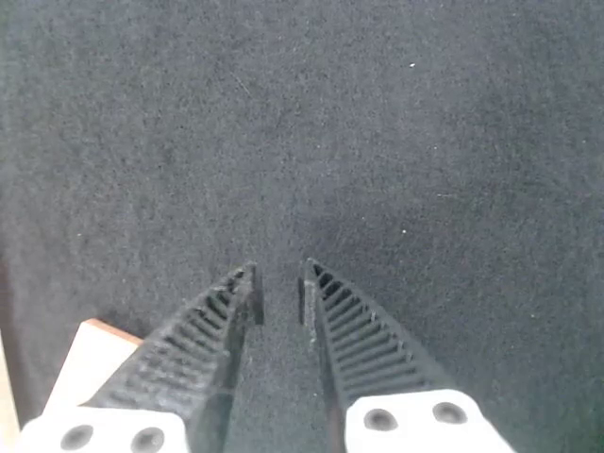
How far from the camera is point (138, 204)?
0.16 m

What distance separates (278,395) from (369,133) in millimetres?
102

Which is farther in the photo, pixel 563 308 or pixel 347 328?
pixel 563 308

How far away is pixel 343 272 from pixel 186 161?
7.1cm

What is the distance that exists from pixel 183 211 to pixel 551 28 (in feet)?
0.51

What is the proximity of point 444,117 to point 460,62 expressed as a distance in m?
0.02

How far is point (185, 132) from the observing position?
0.526 ft

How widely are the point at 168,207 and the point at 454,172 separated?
10.7cm

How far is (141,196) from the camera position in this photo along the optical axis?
0.16 meters

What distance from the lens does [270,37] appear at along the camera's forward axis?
16.4 cm

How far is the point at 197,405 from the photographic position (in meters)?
0.08

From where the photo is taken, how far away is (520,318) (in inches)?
6.23

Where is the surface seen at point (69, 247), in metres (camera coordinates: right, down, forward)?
(-0.083, 0.010, 0.157)

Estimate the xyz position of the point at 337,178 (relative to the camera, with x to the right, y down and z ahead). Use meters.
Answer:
(0.015, -0.016, 0.160)

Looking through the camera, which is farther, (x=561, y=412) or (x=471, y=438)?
(x=561, y=412)

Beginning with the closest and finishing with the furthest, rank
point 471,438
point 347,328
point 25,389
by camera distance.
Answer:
point 471,438, point 347,328, point 25,389

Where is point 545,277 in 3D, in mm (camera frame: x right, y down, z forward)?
(92, 21, 159)

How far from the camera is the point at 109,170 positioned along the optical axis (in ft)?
0.52

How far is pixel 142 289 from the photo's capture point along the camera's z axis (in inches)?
6.15

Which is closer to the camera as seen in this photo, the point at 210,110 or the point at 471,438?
the point at 471,438

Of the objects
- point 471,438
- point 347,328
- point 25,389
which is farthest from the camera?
point 25,389

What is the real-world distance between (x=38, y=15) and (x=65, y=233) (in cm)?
8.4

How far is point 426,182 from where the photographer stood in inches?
6.33
